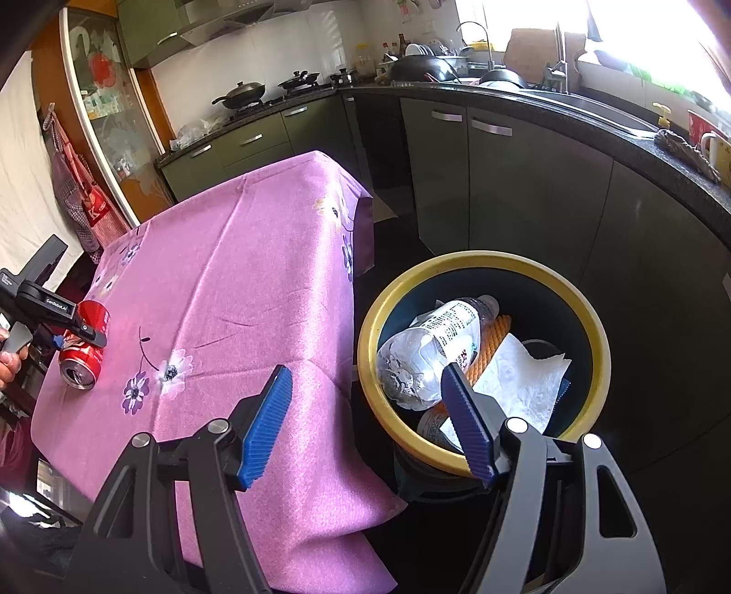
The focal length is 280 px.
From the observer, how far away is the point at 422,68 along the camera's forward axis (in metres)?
0.798

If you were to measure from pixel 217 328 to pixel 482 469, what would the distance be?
24.6 cm

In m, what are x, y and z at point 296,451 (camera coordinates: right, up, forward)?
(-0.042, -0.095, 0.156)

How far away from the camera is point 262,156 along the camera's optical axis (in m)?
1.586

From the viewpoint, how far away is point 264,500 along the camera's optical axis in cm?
13.1

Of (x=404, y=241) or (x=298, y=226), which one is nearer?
(x=298, y=226)

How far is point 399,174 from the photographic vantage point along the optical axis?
3.970 ft

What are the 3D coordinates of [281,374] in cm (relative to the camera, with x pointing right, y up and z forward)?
(-3.4, -3.0, 10.9)

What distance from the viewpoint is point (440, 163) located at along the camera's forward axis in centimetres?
82.0

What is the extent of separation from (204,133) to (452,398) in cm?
223.2

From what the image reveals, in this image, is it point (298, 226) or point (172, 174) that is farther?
point (172, 174)

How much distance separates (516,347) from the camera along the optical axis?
0.856 ft

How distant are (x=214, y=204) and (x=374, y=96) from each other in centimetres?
97.0

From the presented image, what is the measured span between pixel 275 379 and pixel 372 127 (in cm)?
145.4

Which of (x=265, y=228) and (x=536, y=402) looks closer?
(x=536, y=402)

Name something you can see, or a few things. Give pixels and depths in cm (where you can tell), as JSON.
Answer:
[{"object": "crushed plastic bottle", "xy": [434, 347], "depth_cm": 21.2}, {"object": "tablecloth", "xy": [238, 283], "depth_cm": 28.0}, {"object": "can", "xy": [82, 347]}, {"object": "glass cabinet", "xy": [105, 105]}, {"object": "yellow-rimmed trash bin", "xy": [594, 329], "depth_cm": 20.8}]

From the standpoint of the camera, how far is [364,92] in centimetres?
108.2

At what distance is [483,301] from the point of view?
0.311 meters
